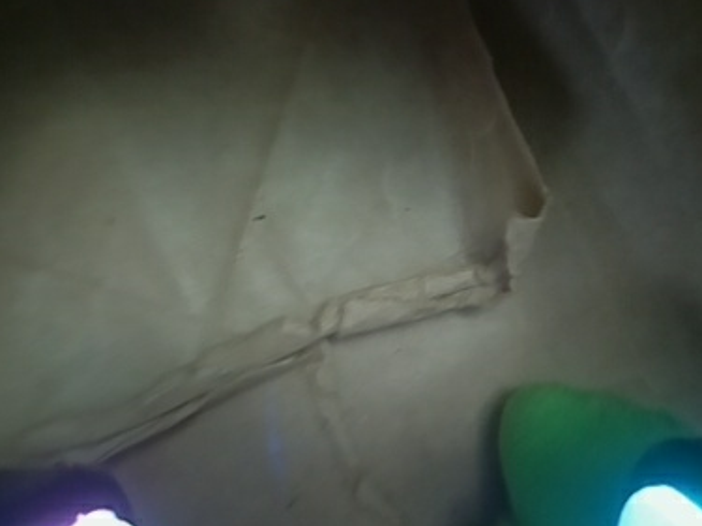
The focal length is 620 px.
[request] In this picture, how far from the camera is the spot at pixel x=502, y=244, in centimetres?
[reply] 13 cm
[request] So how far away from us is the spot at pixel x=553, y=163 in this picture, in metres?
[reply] 0.13 m
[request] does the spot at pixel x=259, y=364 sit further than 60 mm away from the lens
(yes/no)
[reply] yes
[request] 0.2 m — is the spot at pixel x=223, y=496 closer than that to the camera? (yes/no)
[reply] yes
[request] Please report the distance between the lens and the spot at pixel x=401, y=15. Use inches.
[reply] 5 in
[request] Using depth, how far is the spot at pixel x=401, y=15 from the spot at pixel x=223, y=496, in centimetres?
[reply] 10 cm
